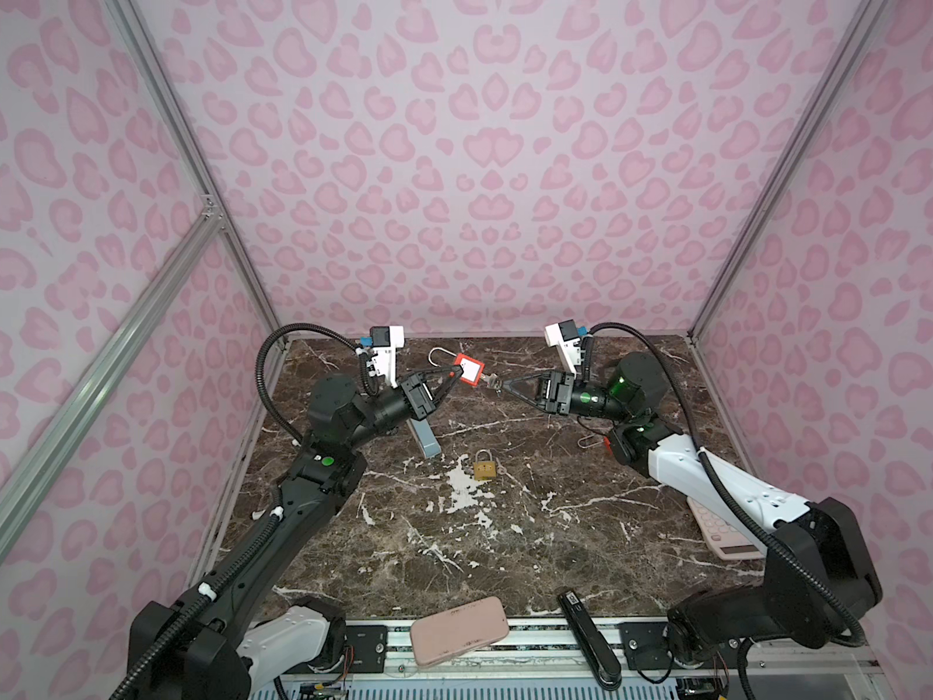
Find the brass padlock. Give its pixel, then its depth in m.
(483, 470), 0.952 m
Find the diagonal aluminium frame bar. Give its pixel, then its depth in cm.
(23, 474), 53.5 cm
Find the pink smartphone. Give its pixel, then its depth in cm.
(448, 634), 74.9 cm
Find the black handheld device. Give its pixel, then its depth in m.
(600, 654), 0.702 m
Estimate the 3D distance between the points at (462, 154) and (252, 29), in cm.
40.9
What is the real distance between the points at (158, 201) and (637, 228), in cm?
99.1
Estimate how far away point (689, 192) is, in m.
0.957
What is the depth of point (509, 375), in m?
1.140
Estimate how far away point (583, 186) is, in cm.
95.1
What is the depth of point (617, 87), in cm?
80.9
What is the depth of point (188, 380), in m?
0.889
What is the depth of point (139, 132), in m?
0.751
